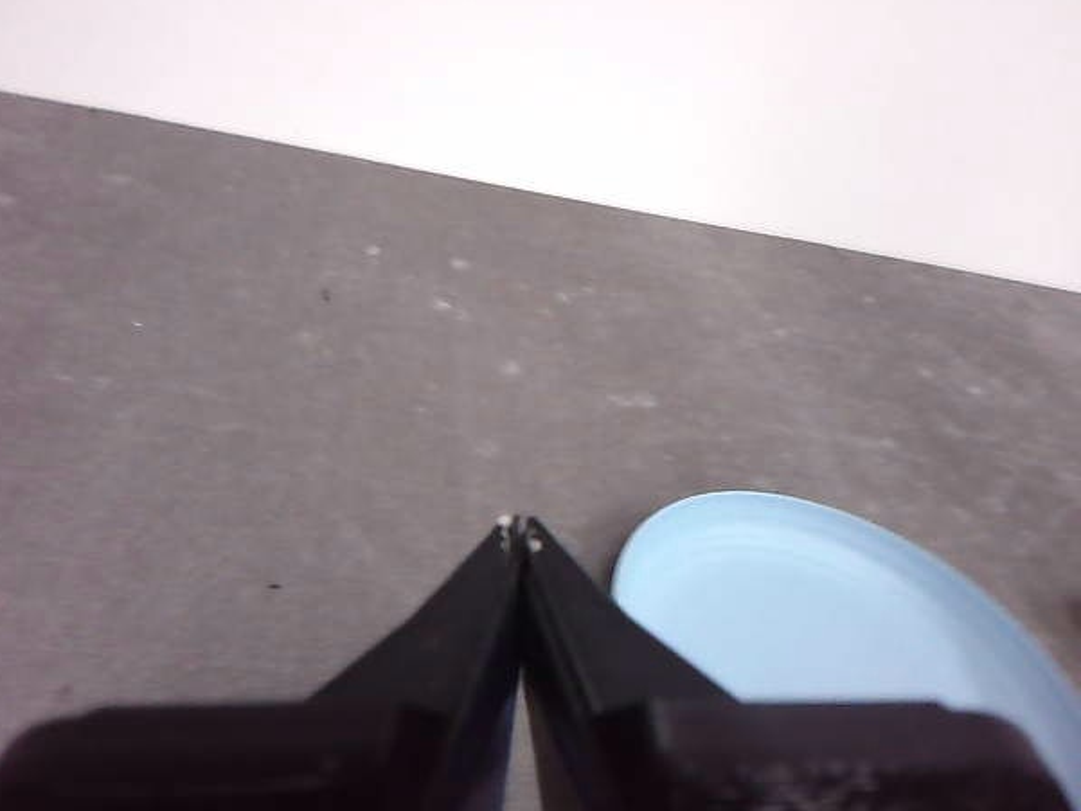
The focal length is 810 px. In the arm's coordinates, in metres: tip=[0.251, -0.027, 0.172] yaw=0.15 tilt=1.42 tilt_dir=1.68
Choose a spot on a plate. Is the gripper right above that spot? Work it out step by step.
Plate: at (810, 603)
Where the gripper would land: below the image
Error right in the image ≈ 0.179 m
Error up in the image ≈ 0.178 m
Image right, in the arm's axes = (cos(yaw), sin(yaw)) = (cos(0.15), sin(0.15)) = (0.989, 0.149)
Image up, in the arm's axes = (-sin(yaw), cos(yaw)) = (-0.149, 0.989)
Move = error right × image right + error up × image up = 0.179 × (0.989, 0.149) + 0.178 × (-0.149, 0.989) = (0.151, 0.203) m
Goal = tip + move = (0.251, -0.027) + (0.151, 0.203) = (0.402, 0.176) m
Length of the move = √(0.151² + 0.203²) = 0.253 m
Lined up (within 0.02 m)? 0.253 ≥ 0.02, so no
